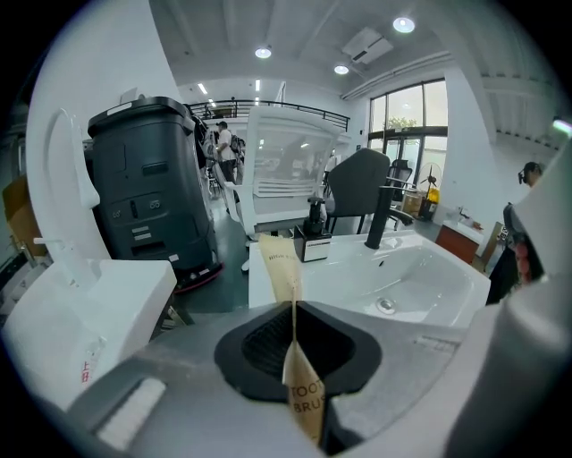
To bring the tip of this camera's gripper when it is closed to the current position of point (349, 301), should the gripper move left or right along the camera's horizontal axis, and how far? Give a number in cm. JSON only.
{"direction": "right", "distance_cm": 14.9}

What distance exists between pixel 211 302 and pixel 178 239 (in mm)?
375

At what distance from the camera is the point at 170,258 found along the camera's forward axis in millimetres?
568

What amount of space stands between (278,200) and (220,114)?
5806 mm

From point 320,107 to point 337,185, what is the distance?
19.090 feet

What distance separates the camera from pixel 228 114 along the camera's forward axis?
383.3cm

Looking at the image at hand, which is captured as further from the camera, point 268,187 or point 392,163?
point 392,163

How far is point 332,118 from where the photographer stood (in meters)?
4.362

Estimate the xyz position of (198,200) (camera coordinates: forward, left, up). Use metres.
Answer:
(0.717, 0.540, 0.187)

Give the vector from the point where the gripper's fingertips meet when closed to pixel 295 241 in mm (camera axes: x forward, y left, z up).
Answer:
(195, -8, 32)

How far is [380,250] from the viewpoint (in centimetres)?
34.2

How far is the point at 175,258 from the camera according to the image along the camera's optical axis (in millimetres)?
585

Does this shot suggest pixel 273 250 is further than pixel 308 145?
No

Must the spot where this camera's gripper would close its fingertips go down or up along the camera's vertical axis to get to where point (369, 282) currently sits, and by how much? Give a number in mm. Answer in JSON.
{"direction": "down", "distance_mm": 86}

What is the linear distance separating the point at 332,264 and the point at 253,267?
0.569ft

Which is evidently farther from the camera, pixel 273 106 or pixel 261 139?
pixel 261 139

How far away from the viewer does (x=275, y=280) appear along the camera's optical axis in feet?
0.413

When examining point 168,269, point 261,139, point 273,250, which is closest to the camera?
point 273,250

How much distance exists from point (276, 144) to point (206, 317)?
85.5cm

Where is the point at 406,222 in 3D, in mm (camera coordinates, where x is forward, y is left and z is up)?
(245, -264, 21)

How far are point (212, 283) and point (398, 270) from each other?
0.921 metres

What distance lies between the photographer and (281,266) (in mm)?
133

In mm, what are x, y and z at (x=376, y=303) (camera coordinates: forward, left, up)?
(308, -244, -199)

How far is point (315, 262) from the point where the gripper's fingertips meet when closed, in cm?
18.9

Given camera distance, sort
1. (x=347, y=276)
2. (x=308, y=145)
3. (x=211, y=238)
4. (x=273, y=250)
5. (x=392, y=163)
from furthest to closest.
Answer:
1. (x=392, y=163)
2. (x=211, y=238)
3. (x=308, y=145)
4. (x=347, y=276)
5. (x=273, y=250)

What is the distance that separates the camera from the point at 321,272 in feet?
0.882

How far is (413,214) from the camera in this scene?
2.749 metres
